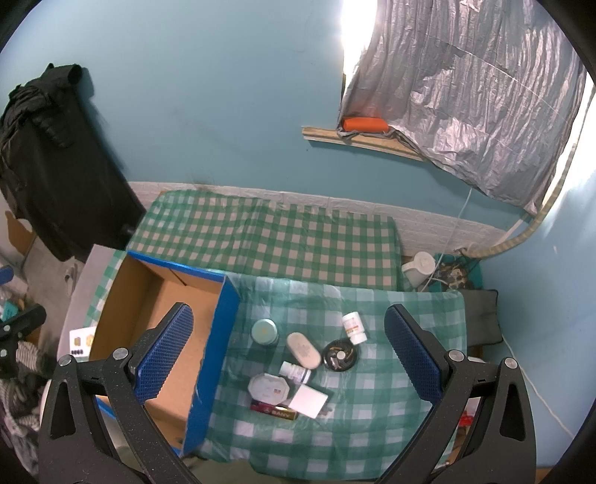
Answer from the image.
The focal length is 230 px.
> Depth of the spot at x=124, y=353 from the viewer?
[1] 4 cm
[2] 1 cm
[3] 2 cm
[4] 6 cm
[4] 6 cm
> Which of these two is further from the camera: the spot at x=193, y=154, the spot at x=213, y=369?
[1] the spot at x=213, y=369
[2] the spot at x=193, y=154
[2] the spot at x=193, y=154
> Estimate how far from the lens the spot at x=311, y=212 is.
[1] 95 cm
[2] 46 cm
[1] 95 cm
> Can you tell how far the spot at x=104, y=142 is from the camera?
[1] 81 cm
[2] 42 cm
[1] 81 cm
